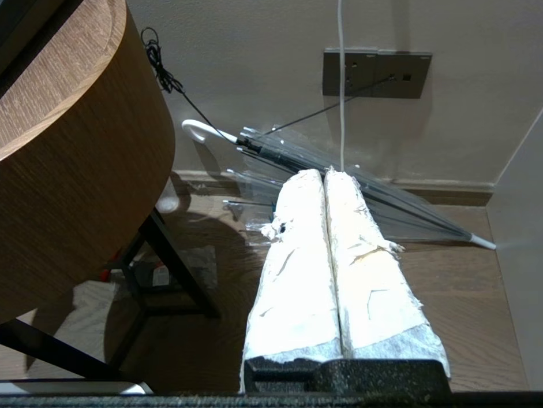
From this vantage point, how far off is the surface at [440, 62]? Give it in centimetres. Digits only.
59.7
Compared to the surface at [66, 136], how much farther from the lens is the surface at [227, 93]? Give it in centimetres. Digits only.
43.5
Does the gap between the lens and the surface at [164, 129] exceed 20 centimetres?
yes
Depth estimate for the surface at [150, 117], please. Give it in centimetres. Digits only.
37.9
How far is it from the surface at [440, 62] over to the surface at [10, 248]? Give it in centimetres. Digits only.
62.8
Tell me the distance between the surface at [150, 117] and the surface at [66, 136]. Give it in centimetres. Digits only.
11.0
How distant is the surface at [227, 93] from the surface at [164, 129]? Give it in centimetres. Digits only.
32.7
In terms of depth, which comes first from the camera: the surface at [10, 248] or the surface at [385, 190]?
surface at [10, 248]
